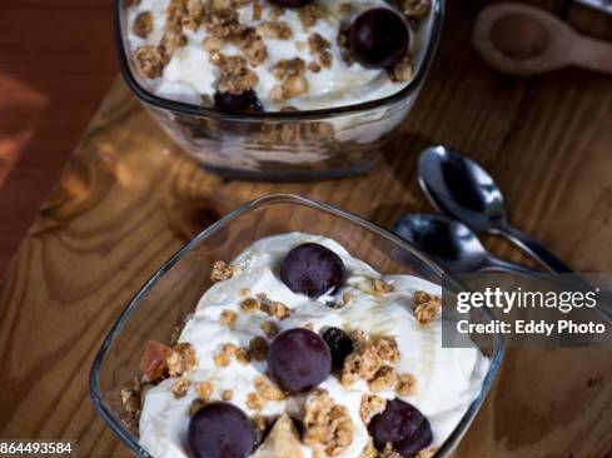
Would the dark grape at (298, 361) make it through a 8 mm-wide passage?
nope
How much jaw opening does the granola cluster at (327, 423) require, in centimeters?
1.6
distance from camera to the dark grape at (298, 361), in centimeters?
46.7
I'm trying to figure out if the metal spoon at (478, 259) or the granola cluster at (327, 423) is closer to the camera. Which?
granola cluster
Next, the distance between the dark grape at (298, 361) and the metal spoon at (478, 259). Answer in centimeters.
12.9
